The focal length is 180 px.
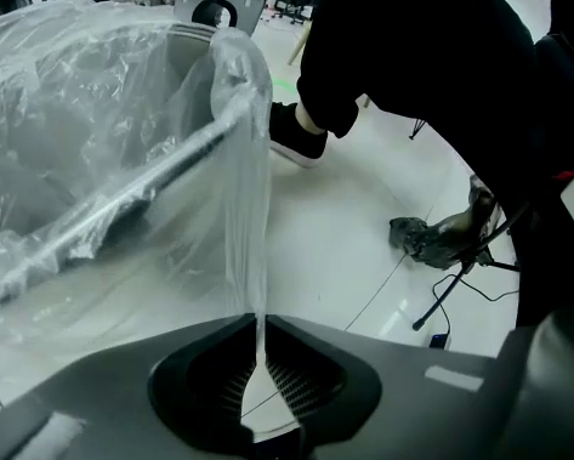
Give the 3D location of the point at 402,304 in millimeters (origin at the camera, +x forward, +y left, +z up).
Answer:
(455, -321, -200)

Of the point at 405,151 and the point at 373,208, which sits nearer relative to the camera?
the point at 373,208

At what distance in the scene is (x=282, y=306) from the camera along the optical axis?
13.84 inches

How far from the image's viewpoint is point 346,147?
24.59 inches

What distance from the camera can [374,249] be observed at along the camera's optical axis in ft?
1.597

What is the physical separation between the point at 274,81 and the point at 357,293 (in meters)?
0.885

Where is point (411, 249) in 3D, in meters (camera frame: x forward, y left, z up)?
(0.409, -0.302, -0.046)

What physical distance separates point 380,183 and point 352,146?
6.80 inches

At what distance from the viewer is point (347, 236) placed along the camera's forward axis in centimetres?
46.9

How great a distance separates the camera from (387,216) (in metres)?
0.559

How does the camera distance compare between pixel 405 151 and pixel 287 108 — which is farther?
pixel 405 151

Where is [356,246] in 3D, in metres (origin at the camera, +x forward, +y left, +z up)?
(0.467, -0.179, -0.043)

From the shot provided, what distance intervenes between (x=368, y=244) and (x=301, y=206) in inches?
8.25

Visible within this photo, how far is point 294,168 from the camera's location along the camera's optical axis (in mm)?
491

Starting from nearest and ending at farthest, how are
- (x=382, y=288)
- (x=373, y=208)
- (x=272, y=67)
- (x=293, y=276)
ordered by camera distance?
(x=293, y=276) → (x=382, y=288) → (x=373, y=208) → (x=272, y=67)

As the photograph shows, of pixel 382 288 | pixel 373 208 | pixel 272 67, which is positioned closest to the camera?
pixel 382 288

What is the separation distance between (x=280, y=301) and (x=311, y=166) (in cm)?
36.5

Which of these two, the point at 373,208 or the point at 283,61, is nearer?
the point at 373,208

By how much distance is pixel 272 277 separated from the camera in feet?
1.192

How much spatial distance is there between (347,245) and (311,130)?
29.3cm

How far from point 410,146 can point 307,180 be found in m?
0.775

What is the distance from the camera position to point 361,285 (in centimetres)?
43.0

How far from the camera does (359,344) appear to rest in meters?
0.069
